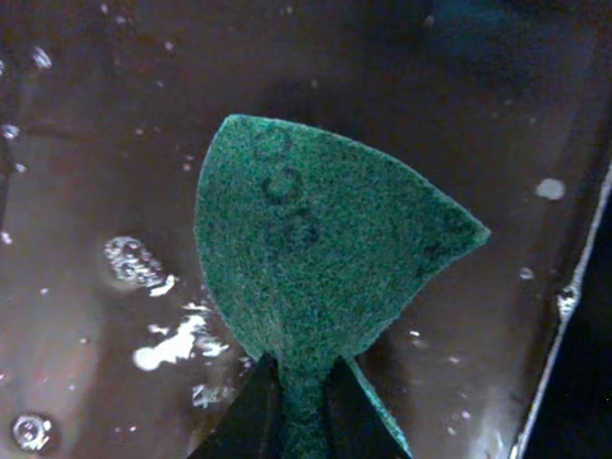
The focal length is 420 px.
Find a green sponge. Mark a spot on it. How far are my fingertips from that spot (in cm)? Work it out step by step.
Where the fingertips would meet: pixel (297, 377), depth ≈ 9.5 cm
Green sponge: pixel (318, 242), depth ≈ 8.6 cm
Forward = object depth − fingertip depth = 8.6 − 9.5 = -0.9 cm
Right of the fingertips ≈ 0.4 cm
Down from the fingertips ≈ -3.1 cm
Distance = √(forward² + right² + down²) = √((-0.9)² + 0.4² + (-3.1)²) = 3.3 cm
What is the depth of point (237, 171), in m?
0.090
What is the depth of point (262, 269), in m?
0.088
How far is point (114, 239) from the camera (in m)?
0.117
